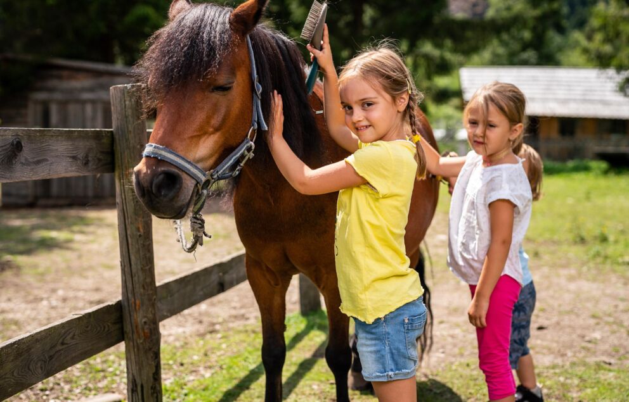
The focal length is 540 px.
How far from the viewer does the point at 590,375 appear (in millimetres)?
3744

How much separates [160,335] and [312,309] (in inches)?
99.2

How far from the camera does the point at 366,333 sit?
7.06 ft

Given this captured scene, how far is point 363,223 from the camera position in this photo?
2.13 meters

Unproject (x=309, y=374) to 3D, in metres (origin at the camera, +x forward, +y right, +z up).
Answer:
(3.99, -0.04, -1.30)

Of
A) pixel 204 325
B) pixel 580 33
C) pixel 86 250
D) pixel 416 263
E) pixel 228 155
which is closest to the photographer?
pixel 228 155

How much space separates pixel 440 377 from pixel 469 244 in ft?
5.10

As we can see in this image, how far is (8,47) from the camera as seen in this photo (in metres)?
15.8

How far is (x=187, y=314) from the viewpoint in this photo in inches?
208

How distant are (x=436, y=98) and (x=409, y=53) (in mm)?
6242

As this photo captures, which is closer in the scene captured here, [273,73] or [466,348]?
[273,73]

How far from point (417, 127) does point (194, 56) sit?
1976mm

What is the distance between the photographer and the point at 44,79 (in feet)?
42.8

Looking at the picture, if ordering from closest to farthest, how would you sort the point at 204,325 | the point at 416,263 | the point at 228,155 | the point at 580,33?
the point at 228,155, the point at 416,263, the point at 204,325, the point at 580,33

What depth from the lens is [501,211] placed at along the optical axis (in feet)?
8.34

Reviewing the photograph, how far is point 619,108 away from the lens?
24.4 meters

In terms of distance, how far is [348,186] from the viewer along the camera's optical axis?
212 centimetres

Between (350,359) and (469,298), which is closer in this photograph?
(350,359)

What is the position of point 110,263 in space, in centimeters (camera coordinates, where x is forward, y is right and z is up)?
(734, -279, -85)

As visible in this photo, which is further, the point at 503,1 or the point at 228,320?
the point at 503,1

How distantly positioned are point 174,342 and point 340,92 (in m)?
3.15

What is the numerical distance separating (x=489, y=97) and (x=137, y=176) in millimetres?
1742

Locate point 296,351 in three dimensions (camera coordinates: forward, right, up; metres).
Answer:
(4.45, -0.15, -1.26)
